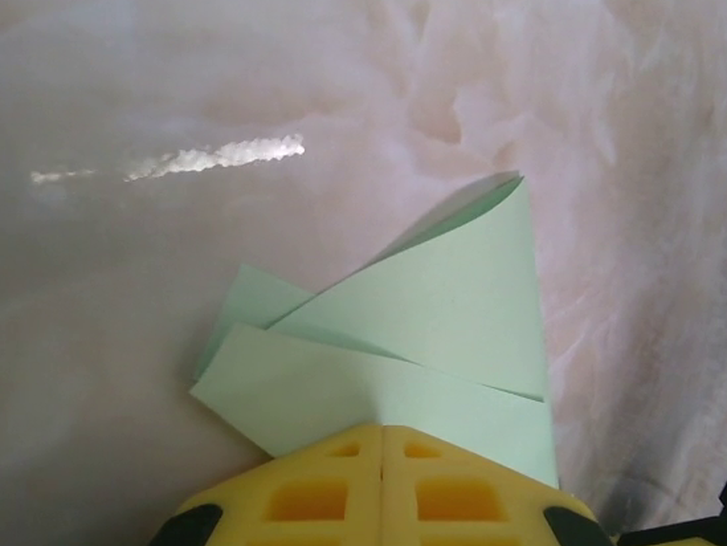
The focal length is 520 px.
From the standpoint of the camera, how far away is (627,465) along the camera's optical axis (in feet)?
0.636

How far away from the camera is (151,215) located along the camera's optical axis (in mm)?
62

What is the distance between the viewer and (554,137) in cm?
11.9

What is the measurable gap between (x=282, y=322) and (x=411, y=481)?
29 mm

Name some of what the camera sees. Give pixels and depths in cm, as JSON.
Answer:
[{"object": "sheet", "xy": [427, 322], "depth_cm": 10.0}]

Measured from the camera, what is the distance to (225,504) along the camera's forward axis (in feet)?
0.216

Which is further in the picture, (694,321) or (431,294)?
(694,321)

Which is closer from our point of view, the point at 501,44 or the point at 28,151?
the point at 28,151

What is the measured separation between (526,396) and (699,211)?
0.128 metres

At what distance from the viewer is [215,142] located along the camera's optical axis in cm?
6.6

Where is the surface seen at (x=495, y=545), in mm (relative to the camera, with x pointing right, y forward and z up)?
(15, 59, -31)

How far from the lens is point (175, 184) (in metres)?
0.064

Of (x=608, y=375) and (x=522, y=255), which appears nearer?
(x=522, y=255)

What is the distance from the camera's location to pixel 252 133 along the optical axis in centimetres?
6.9

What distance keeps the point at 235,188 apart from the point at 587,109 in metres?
0.098

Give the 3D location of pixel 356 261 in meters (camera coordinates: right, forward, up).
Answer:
(-0.001, 0.086, 0.002)

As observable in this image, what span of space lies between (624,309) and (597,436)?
43 millimetres

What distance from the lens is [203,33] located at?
2.45 inches
